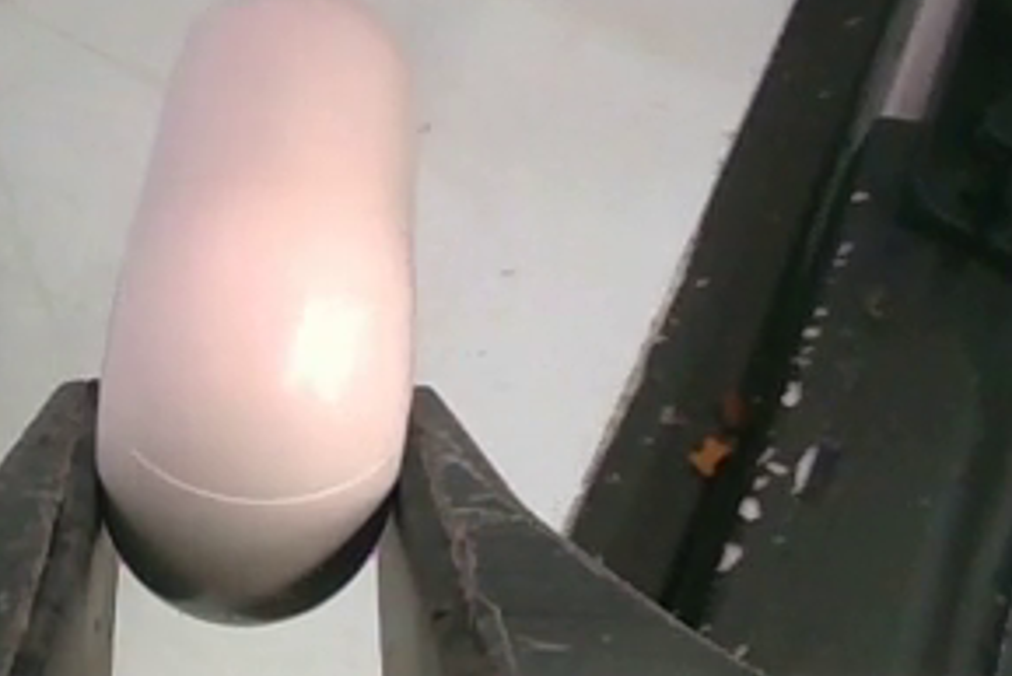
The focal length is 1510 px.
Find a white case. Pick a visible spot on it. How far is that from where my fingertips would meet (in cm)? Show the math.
Where the fingertips would meet: at (262, 414), depth ~ 14.9 cm
White case: at (264, 232), depth ~ 12.2 cm
Forward = object depth - fingertip depth = 12.2 - 14.9 = -2.7 cm
Right of the fingertips ~ 0.1 cm
Down from the fingertips ~ -1.8 cm
Straight-line distance = sqrt(forward**2 + right**2 + down**2) = sqrt((-2.7)**2 + 0.1**2 + (-1.8)**2) = 3.2 cm
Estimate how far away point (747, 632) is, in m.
0.315
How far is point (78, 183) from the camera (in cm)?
35.4
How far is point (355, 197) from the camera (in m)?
0.129
